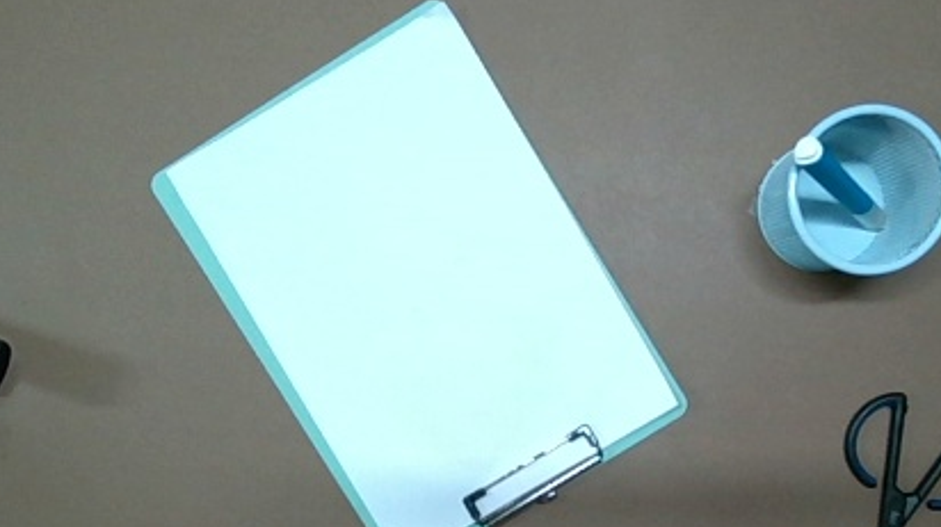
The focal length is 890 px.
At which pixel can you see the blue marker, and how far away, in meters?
(x=841, y=183), 0.497m
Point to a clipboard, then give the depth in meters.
(x=416, y=272), 0.567m
